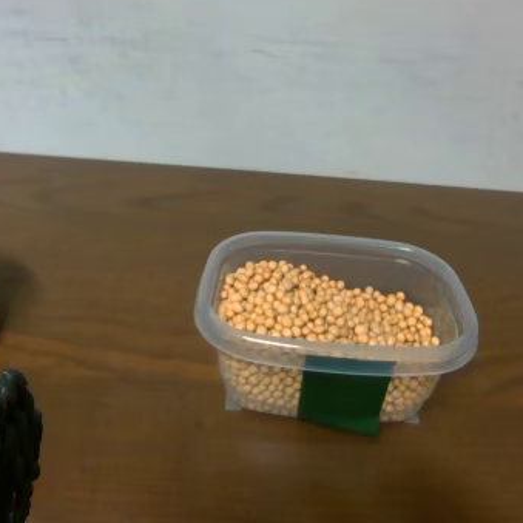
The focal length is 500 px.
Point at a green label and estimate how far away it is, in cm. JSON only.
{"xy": [346, 397], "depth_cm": 27.4}
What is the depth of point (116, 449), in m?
0.275
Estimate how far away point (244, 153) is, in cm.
59.8
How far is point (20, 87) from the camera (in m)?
0.568
